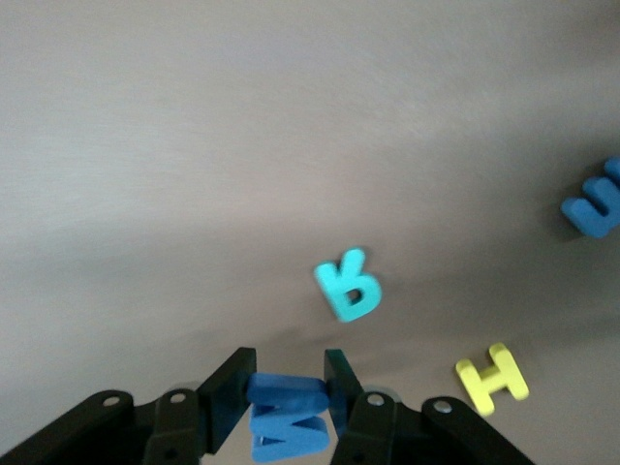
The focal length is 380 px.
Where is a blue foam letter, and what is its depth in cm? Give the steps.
Position in the image: (336, 283)
Opposite edges: (340, 266), (363, 314)
Size in pixels = √((363 - 340)² + (314 - 266)²) = 53 px
Physical size ≈ 2.8 cm
Distance = focal length × physical size / size in pixels = 380 × 2.8 / 53 = 20.1 cm
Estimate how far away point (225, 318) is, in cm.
20.2
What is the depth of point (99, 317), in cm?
20.3
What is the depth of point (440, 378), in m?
0.21
